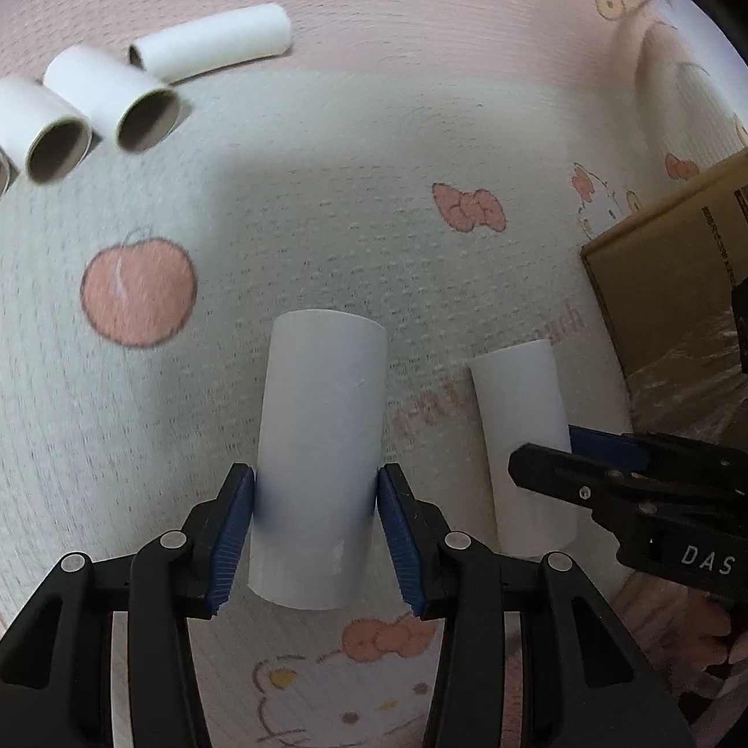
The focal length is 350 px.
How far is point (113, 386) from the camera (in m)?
0.133
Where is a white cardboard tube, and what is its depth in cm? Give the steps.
Position in the image: (320, 445)
Opposite edges: (257, 455), (380, 465)
Size in pixels = sqrt((380 - 257)^2 + (465 - 455)^2) = 123 px
Actual size: about 4.0 cm
Depth = focal length * actual size / size in pixels = 350 * 4.0 / 123 = 11.4 cm
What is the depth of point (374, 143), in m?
0.182
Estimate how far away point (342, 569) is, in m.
0.102
